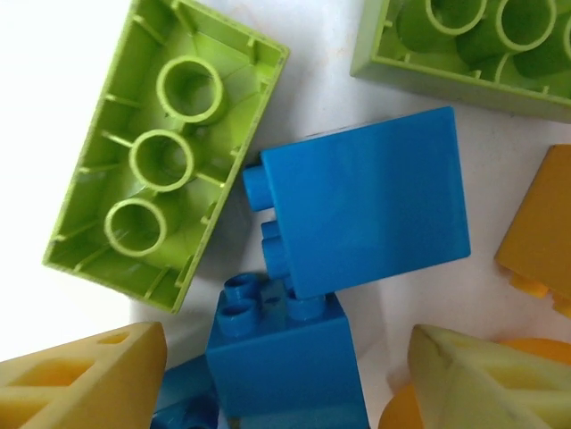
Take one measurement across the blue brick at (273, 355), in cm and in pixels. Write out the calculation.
Actual span ≈ 3.2 cm
Endpoints: (206, 355), (354, 355)
Span in pixels = 354 − 206 = 148 px
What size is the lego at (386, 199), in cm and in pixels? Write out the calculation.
Actual span ≈ 4.4 cm
Endpoints: (262, 230), (462, 181)
Span in pixels = √((462 − 262)² + (230 − 181)²) = 206 px
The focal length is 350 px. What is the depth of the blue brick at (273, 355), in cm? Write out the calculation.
Depth = focal length × actual span / span in pixels = 350 × 3.2 / 148 = 7.6 cm
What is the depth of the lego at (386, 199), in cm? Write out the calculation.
Depth = focal length × actual span / span in pixels = 350 × 4.4 / 206 = 7.5 cm
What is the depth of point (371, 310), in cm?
11.0
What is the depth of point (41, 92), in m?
0.09
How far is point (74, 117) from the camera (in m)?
0.09
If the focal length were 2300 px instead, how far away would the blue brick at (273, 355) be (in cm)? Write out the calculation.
Depth = focal length × actual span / span in pixels = 2300 × 3.2 / 148 = 49.7 cm
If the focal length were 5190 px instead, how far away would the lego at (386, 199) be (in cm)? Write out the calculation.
Depth = focal length × actual span / span in pixels = 5190 × 4.4 / 206 = 110.9 cm
